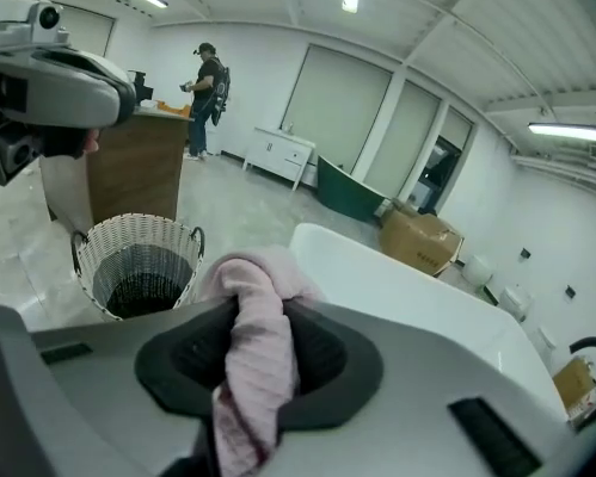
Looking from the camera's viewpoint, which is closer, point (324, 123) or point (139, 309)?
point (139, 309)

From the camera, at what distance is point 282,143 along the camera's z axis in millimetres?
2535

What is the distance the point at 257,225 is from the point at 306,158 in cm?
159.8

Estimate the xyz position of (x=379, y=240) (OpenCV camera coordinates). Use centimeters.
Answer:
(113.2, 4.1, 250.2)

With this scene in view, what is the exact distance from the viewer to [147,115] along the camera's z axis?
387 mm

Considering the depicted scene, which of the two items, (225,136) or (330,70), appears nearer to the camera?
(330,70)

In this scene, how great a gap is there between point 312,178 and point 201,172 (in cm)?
193.0

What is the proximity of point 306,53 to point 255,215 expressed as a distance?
308.9 centimetres

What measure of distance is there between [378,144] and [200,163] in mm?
2964

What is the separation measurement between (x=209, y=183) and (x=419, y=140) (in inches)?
137.70

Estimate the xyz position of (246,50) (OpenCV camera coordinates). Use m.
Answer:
(-0.797, -3.463, 2.191)

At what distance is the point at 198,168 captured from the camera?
214.9 cm

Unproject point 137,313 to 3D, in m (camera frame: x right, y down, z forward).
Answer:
(-0.654, 0.348, 0.571)

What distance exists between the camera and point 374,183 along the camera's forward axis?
317.8cm

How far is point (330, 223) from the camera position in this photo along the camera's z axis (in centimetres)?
230.4

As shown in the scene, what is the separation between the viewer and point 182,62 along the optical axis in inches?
88.63

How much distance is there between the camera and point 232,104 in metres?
2.72

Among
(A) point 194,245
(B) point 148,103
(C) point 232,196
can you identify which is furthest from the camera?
(B) point 148,103

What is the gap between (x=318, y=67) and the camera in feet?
7.68

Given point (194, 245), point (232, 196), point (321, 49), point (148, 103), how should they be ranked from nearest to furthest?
point (194, 245) → point (232, 196) → point (321, 49) → point (148, 103)

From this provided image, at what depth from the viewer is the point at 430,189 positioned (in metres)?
3.17

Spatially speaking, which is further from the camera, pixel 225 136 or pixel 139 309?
pixel 225 136

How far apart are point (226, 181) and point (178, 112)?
2471mm
